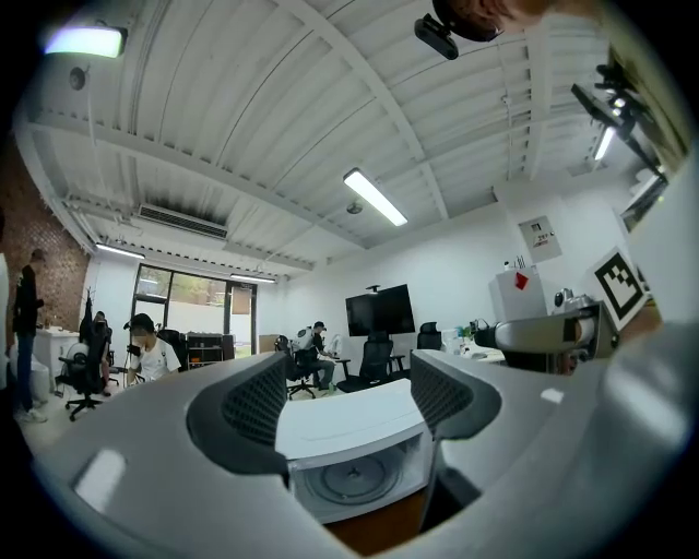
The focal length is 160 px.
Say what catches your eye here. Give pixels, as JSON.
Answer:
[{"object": "microwave", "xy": [350, 431]}]

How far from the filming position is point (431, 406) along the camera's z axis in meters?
0.07

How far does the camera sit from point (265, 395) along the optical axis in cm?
5.8
